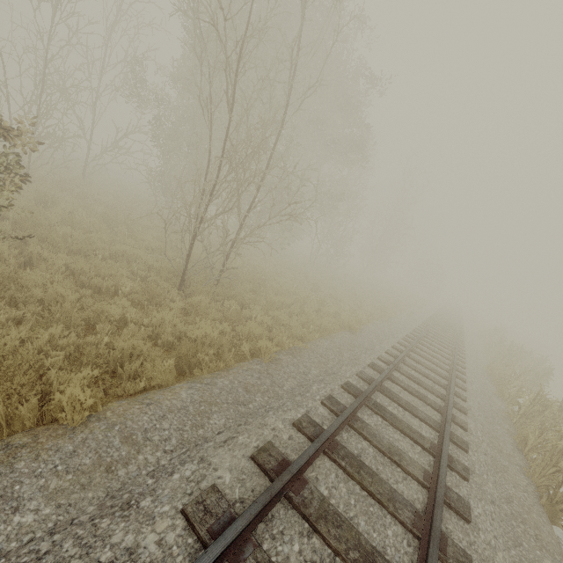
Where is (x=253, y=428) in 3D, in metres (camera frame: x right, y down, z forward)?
(-0.38, 2.04, 3.90)

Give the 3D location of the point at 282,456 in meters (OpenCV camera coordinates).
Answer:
(0.02, 2.20, 3.55)

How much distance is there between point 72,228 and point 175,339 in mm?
6346

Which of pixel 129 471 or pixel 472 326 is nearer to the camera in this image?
pixel 129 471

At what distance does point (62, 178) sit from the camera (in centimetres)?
1524

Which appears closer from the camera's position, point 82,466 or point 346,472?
point 82,466

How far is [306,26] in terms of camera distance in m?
16.1

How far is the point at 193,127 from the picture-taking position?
13938mm

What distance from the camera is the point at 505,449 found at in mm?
6629

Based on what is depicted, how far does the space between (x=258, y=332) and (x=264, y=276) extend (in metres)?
7.13

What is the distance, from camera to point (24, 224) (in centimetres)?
745

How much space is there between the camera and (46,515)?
229 centimetres

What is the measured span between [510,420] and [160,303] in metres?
11.1

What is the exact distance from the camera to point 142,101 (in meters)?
15.3

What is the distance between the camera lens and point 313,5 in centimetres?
1494

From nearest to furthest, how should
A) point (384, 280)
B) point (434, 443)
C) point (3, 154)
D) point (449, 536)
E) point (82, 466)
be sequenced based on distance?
1. point (82, 466)
2. point (449, 536)
3. point (434, 443)
4. point (3, 154)
5. point (384, 280)

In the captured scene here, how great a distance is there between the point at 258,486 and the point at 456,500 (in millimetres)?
3073

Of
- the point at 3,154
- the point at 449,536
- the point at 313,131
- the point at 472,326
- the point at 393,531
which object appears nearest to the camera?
the point at 393,531

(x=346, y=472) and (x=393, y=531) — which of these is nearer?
(x=393, y=531)

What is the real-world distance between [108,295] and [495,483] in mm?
8977

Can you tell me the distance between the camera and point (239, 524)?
2.45 metres
